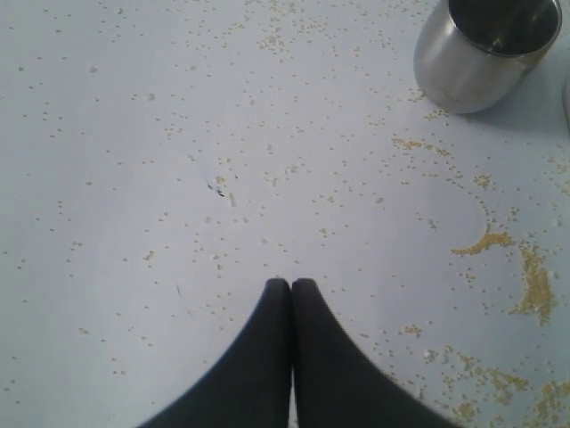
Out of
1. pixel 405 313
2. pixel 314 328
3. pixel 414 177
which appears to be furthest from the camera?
pixel 414 177

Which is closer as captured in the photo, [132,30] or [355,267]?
[355,267]

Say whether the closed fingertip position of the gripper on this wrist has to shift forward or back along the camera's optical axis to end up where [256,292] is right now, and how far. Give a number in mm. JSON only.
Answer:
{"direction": "forward", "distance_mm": 154}

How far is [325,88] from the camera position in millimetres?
321

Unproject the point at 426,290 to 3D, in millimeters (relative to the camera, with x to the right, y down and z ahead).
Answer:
(89, 60, 276)

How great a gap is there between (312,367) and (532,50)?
9.77 inches

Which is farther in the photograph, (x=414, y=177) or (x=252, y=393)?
(x=414, y=177)

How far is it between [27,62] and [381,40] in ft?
0.864

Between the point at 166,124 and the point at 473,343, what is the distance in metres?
0.245

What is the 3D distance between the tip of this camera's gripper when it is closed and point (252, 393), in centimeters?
5.3

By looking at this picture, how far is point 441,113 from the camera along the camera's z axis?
0.315 m

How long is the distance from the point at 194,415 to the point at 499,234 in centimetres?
27.3

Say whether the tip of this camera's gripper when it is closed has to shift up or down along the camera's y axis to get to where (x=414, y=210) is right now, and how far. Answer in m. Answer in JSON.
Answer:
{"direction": "up", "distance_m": 0.021}

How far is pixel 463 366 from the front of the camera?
0.861ft

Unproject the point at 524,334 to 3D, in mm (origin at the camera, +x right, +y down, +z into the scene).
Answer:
(145, 85, 268)

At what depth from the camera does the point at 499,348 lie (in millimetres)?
266

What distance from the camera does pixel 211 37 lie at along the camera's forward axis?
334 mm

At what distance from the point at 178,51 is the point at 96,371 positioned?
224 millimetres

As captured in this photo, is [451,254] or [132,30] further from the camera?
[132,30]

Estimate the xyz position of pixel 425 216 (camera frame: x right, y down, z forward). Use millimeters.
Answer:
(93, 14, 291)

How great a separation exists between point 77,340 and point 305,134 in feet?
0.638

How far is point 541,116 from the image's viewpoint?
1.034ft

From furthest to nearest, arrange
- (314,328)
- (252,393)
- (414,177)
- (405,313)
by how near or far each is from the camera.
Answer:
(414,177), (405,313), (314,328), (252,393)

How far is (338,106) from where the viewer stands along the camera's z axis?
31.6 centimetres

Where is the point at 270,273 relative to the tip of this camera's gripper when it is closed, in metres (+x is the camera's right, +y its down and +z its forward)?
(-0.010, 0.018, 0.158)

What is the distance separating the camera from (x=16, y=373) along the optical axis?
0.259m

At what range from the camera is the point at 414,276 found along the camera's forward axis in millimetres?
279
